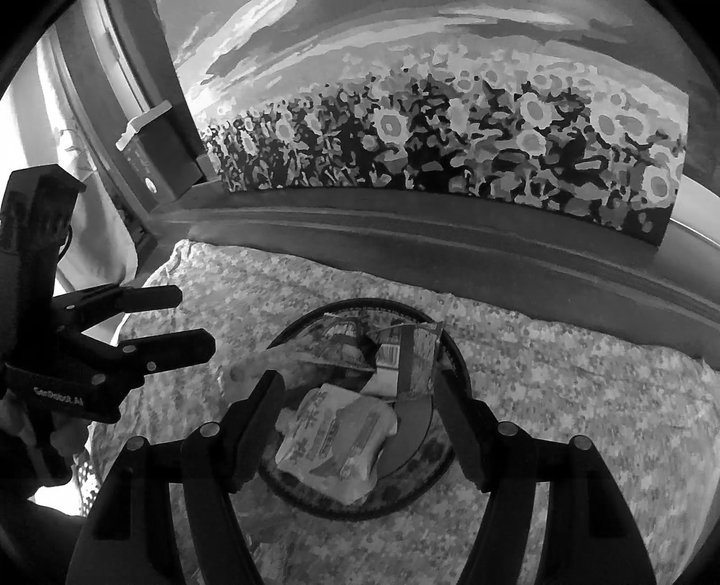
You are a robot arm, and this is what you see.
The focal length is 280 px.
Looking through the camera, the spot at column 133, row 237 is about 65.1 centimeters away.
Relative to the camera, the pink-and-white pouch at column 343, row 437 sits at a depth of 15.4 centimeters.
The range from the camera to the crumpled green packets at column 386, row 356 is 17.8 centimeters.
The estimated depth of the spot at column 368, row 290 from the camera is 24.3 centimeters.
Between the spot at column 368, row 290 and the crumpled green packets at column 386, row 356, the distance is 8.0 centimeters.
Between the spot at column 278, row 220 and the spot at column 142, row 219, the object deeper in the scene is the spot at column 142, row 219.
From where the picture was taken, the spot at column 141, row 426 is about 22.7 centimeters away.
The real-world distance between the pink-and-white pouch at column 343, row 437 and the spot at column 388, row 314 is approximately 10.9 centimeters.
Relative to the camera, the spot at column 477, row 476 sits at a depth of 6.2 centimeters.
